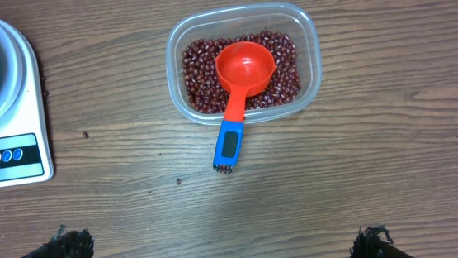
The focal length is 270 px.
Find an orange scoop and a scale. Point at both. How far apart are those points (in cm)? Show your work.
Orange scoop: at (245, 64), depth: about 31.4 cm
Scale: at (7, 160), depth: about 34.0 cm
Offset across the image: about 32.3 cm
Depth offset = 34.0 - 31.4 = 2.6 cm
Straight-line distance = sqrt(offset across the image^2 + depth offset^2) = sqrt(32.3^2 + 2.6^2) = 32.4 cm
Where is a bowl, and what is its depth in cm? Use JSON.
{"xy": [229, 21], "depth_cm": 28.9}
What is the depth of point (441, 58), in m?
0.345
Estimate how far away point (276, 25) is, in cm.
30.4
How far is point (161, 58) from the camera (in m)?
0.354
